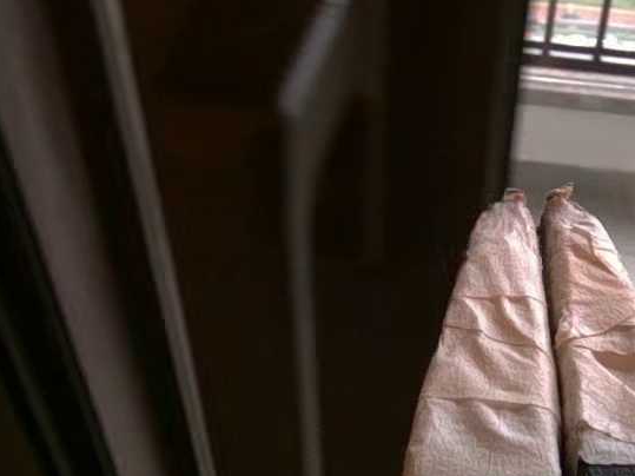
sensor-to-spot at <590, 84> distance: 2.1 m
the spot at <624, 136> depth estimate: 2.1 m
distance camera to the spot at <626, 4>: 2.2 m
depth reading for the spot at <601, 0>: 2.2 m
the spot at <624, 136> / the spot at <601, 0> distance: 0.4 m
